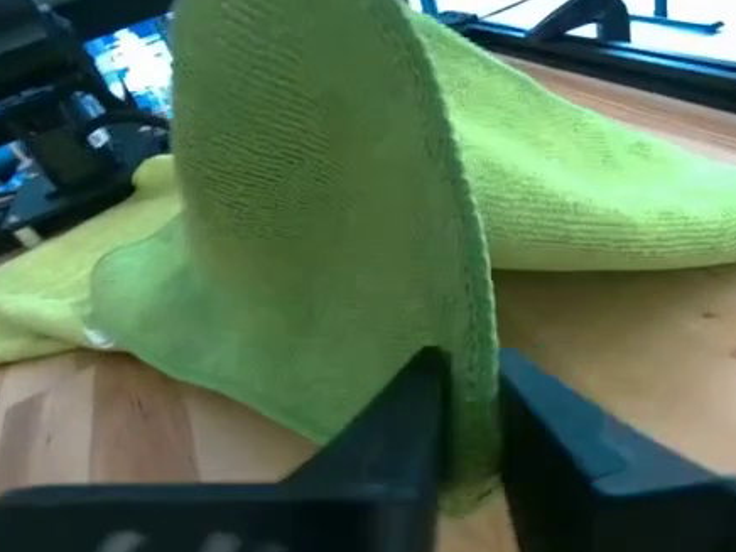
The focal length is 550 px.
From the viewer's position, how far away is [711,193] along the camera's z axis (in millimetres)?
199

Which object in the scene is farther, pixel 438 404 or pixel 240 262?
pixel 240 262

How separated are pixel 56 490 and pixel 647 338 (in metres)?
0.20

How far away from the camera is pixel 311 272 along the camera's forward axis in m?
0.15

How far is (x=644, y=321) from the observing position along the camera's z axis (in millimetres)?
203

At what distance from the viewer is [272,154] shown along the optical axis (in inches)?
5.45

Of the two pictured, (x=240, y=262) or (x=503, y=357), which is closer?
(x=503, y=357)

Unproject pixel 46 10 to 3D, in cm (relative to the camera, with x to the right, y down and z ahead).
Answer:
(-21.1, -17.5, 37.7)

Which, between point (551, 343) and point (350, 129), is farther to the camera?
point (551, 343)

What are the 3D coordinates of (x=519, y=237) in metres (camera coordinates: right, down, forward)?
(0.045, -0.012, 0.161)

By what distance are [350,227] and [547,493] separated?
0.08m

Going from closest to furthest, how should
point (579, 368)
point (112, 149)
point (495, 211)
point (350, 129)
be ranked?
point (350, 129), point (495, 211), point (579, 368), point (112, 149)

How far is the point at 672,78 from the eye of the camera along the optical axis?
35.4 cm

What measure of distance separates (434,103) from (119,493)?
0.07 meters

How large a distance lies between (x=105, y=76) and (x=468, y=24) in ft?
1.05

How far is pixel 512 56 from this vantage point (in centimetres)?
47.4

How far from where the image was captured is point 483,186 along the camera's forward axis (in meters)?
0.16

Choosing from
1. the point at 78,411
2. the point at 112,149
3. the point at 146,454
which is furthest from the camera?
the point at 112,149

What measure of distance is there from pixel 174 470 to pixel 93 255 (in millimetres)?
213

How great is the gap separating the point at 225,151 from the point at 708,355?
0.17 metres

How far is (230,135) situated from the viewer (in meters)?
0.14

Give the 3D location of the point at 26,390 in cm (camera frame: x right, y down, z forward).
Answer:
(-17.5, 5.9, 29.5)

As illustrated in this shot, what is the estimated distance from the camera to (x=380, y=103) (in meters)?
0.10
